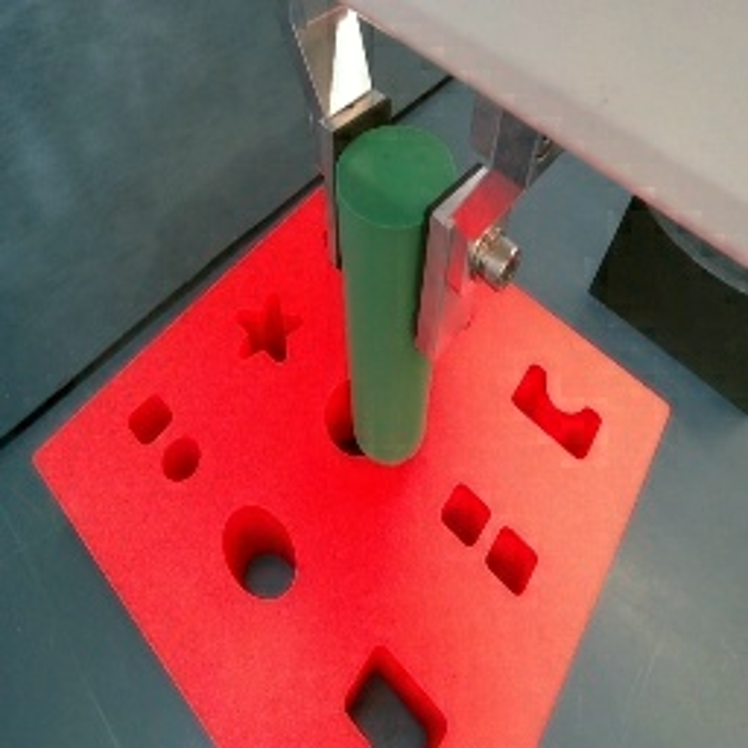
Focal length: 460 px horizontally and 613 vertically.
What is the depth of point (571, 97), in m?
0.064
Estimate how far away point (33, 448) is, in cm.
27.2
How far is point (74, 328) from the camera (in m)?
0.286
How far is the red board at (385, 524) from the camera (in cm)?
20.8
